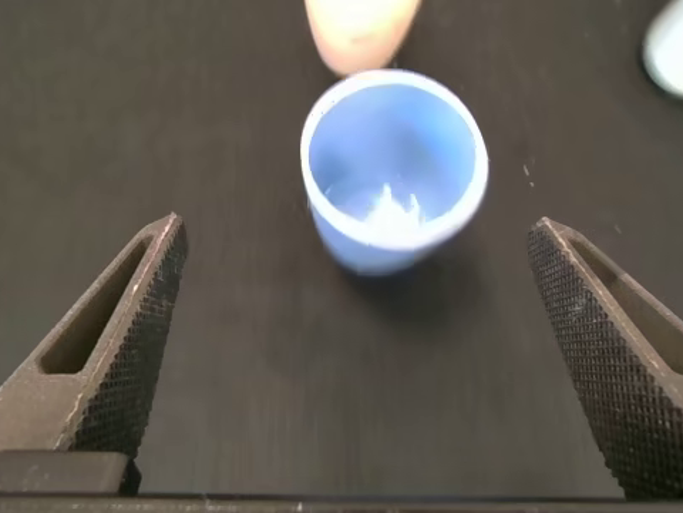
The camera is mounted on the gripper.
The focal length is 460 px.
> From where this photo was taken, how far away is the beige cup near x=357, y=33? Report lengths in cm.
The beige cup near x=357, y=33 sits about 27.2 centimeters away.
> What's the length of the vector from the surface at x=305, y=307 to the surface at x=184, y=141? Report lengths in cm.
Just about 14.1 centimeters.
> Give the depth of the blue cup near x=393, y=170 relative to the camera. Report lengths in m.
About 0.269 meters.
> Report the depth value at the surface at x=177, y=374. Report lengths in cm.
The depth is 26.4 centimeters.
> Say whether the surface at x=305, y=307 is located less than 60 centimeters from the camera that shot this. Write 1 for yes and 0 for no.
1
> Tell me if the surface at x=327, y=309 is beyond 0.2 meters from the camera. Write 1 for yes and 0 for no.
1
